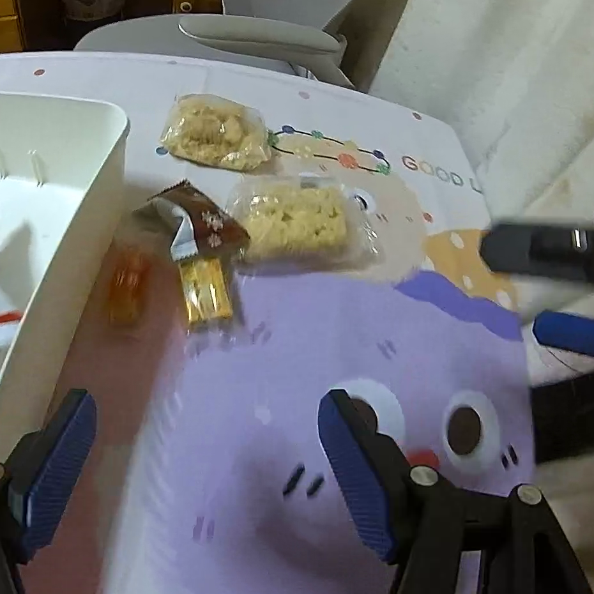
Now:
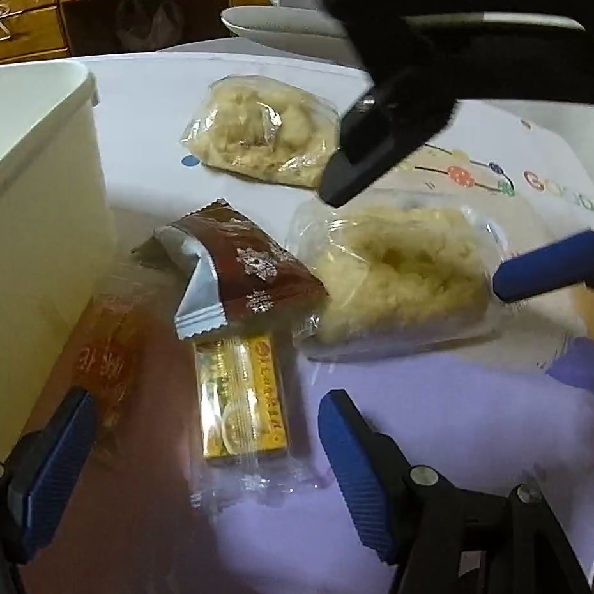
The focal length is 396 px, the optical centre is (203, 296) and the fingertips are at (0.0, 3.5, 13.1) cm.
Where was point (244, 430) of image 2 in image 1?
[209, 305]
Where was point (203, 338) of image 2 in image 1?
[184, 260]
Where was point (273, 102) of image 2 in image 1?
[219, 114]
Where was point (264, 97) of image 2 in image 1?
[213, 110]
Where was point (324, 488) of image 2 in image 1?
[253, 344]
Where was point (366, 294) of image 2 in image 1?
[270, 236]
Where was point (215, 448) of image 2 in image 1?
[195, 315]
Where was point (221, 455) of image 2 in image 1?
[198, 320]
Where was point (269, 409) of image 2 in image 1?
[221, 295]
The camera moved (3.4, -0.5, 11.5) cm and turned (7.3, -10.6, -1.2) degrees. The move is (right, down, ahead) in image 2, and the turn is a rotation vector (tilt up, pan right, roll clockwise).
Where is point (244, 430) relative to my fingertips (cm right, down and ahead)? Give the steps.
Same point in image 1: (209, 305)
Lens distortion: too large to triangulate
Depth by eye ≈ 11.6 cm
Right of the camera ≈ 1.3 cm
Down from the camera ≈ 4.1 cm
Offset = (right, down, depth) - fingertips = (1.3, 4.1, 11.6) - (0.0, 3.5, 13.1) = (1.3, 0.6, -1.5) cm
Is that point where the fingertips would close? yes
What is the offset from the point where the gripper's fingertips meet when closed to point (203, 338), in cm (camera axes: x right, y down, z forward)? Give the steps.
Same point in image 1: (184, 260)
Lens distortion: small
Without the rotation = (184, 260) rotated by (-7.3, 10.6, 1.2) degrees = (258, 311)
Disparity in x = 258 - 203 = 55 px
Pixels from centre = 258 - 203 = 55 px
Depth = (focal length × move right - pixels from centre × move ahead) / disparity = (396 × 3.4 - 55 × 11.5) / 55 = (1346.4 - 632.5) / 55 = 713.9 / 55 = 13.0 cm
Right of the camera = (x - centre x) × depth / focal length = (203 - 203) × 13.0 / 396 = 0.0 cm
Down from the camera = (y - centre y) × depth / focal length = (338 - 296) × 13.0 / 396 = 1.4 cm
Offset = (right, down, depth) - fingertips = (0.0, 1.4, 13.0) - (0.0, 3.5, 13.1) = (0.0, -2.1, -0.1) cm
Is that point where the fingertips would close? no
